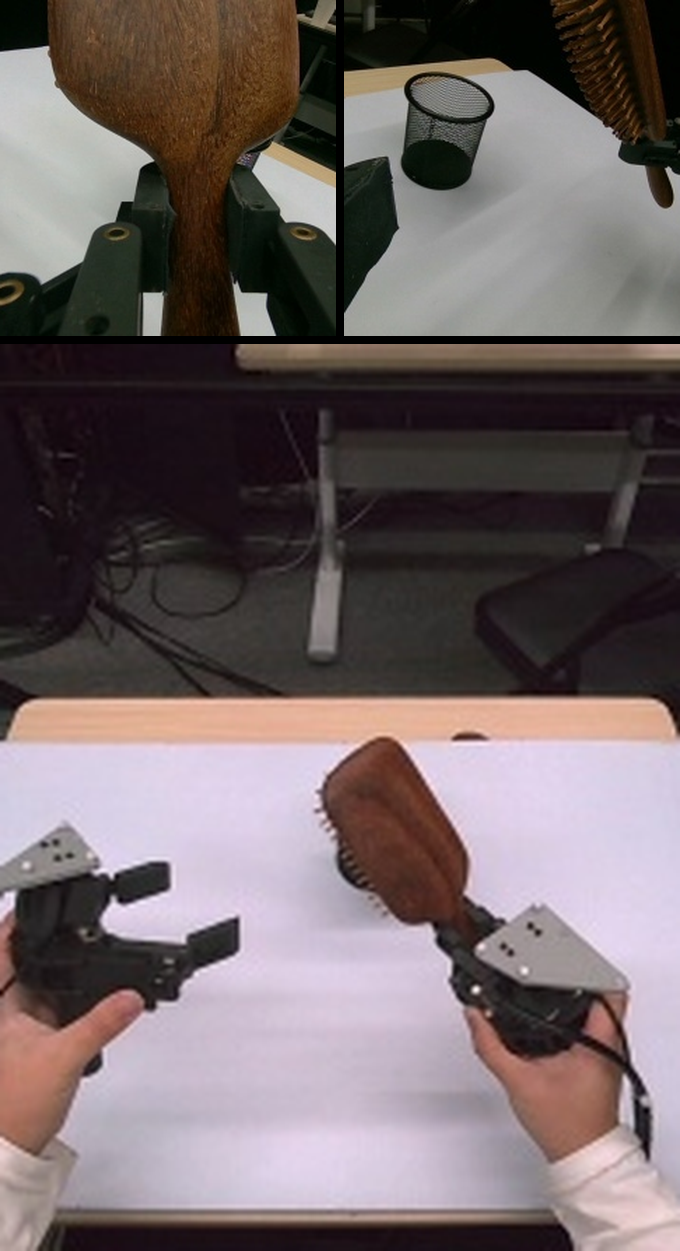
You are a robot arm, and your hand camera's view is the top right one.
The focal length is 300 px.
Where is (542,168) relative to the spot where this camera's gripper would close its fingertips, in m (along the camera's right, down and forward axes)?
(0.029, -0.001, 0.318)

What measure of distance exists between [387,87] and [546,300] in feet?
1.317

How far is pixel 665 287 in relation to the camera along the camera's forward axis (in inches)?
13.22

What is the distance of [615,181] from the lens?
0.461m

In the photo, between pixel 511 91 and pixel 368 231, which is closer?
pixel 368 231

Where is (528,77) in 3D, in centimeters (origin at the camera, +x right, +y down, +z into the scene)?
(3.5, -19.3, 64.7)

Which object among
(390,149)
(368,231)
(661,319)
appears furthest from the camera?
(390,149)

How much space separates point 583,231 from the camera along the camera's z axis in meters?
0.363

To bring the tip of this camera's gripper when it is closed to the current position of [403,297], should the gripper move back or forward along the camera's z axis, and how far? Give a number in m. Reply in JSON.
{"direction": "forward", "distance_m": 0.136}

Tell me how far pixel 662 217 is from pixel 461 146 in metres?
0.310

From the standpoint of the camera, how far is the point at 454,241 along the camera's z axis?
0.981 ft

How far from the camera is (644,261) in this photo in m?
0.357

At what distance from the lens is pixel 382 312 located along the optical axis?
234 millimetres

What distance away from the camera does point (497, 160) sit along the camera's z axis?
413mm

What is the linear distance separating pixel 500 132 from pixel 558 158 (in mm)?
98

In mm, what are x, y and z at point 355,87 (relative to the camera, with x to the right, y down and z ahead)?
(-237, -122, 468)

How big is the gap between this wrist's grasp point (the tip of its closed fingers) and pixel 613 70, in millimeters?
92

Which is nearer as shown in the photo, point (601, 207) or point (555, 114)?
point (601, 207)

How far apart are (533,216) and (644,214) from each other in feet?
0.573

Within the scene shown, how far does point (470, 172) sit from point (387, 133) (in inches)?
4.69

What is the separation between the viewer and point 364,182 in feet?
0.258

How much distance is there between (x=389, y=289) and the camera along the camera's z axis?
0.248 metres

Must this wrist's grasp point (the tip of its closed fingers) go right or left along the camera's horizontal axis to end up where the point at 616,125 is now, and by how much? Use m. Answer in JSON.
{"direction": "right", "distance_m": 0.057}

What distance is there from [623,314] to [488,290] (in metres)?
0.137

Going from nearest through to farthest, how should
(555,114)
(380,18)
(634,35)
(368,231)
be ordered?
1. (368,231)
2. (634,35)
3. (555,114)
4. (380,18)

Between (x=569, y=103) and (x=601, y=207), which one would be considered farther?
(x=569, y=103)

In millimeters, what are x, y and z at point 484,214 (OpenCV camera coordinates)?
(-30, 52, 335)
